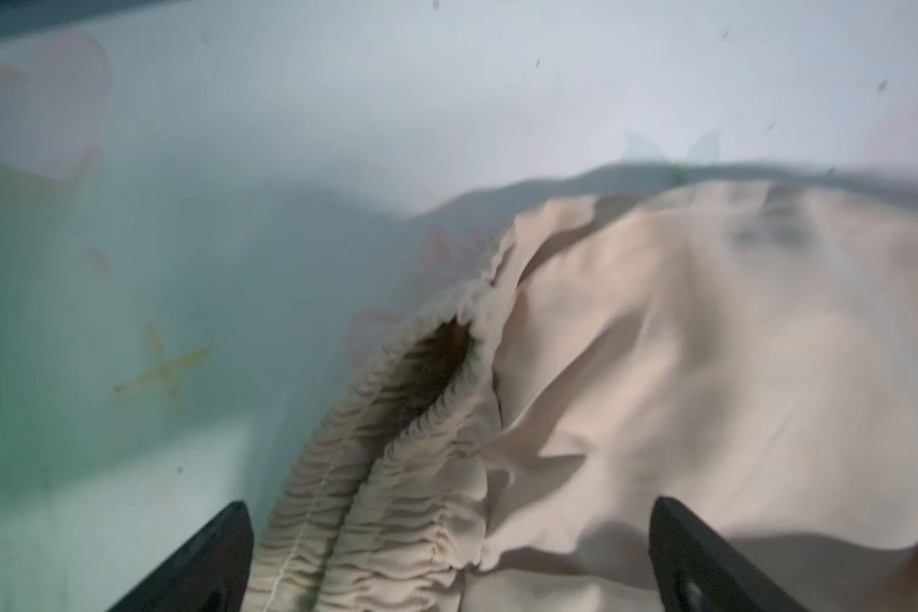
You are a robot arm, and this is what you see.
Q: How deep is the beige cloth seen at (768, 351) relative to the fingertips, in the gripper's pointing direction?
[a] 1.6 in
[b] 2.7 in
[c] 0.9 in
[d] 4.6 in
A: [b]
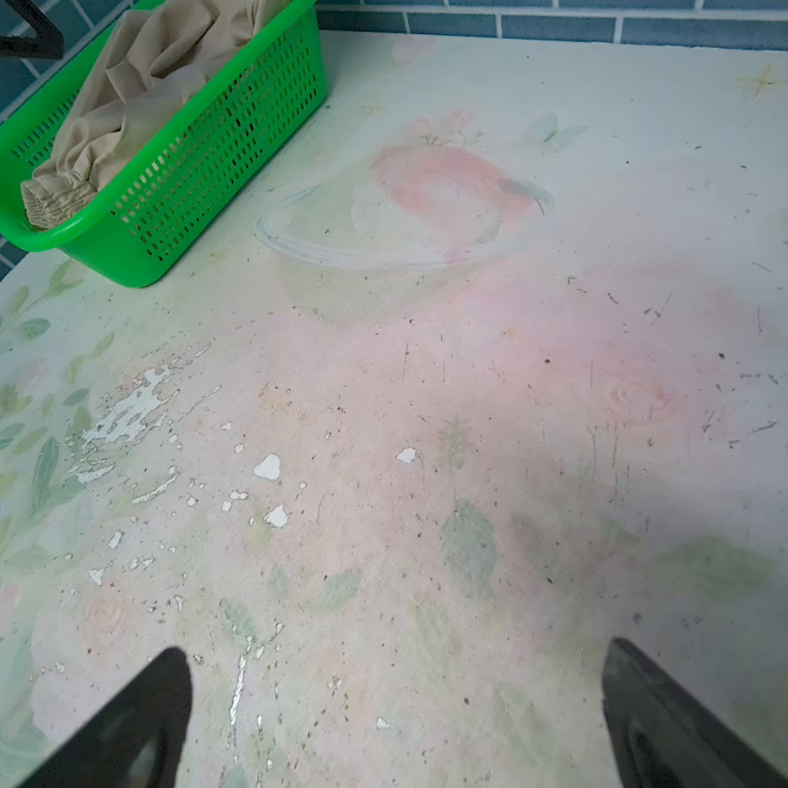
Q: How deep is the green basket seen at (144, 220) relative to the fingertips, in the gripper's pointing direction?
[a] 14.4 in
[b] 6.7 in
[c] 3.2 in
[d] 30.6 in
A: [a]
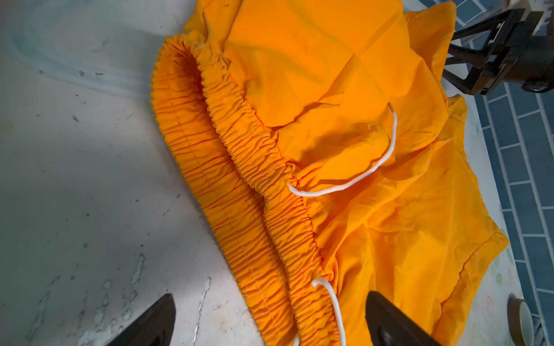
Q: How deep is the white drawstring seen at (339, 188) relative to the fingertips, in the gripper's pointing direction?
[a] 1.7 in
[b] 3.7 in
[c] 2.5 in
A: [b]
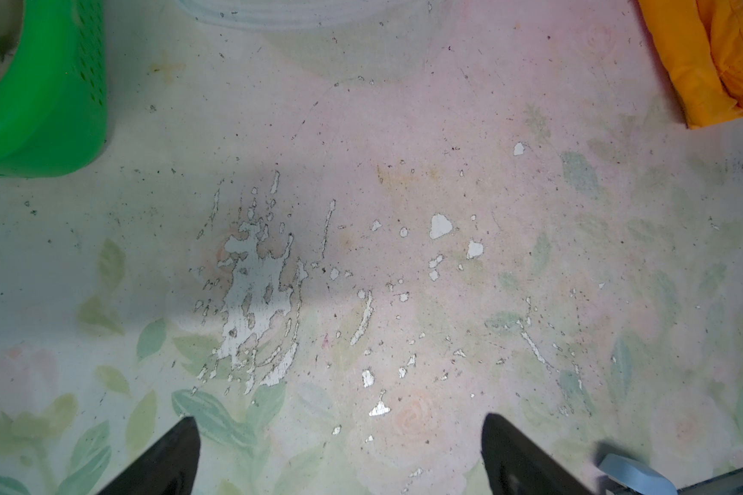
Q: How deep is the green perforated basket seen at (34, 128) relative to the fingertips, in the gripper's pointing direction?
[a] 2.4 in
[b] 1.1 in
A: [a]
